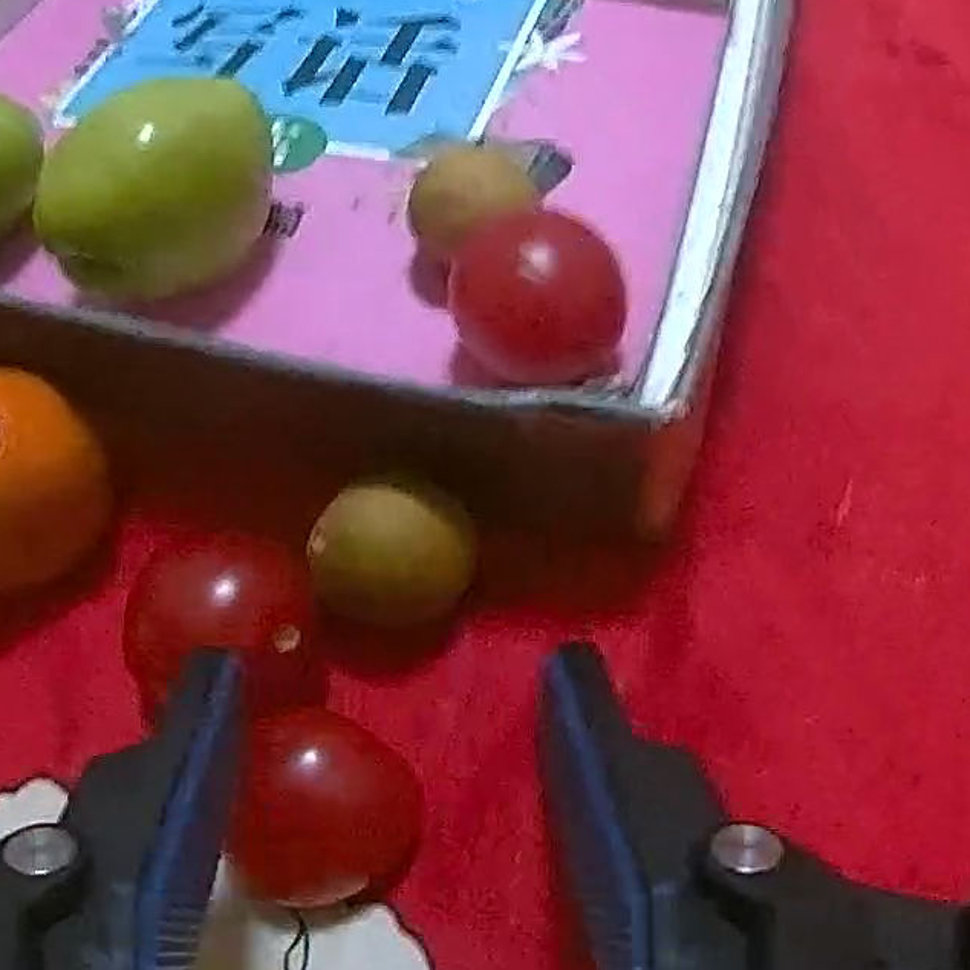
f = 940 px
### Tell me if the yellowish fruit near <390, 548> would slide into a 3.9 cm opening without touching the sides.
yep

